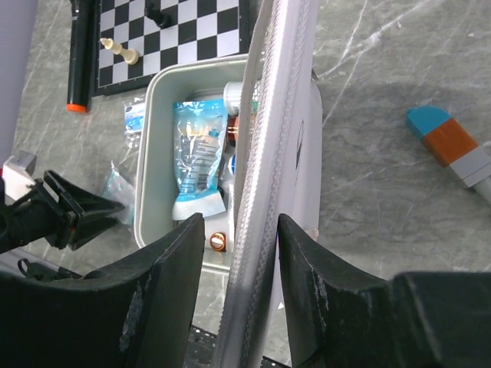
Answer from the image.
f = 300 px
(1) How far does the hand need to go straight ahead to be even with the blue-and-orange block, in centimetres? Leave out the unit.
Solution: 14.1
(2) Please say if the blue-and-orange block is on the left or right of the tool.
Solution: right
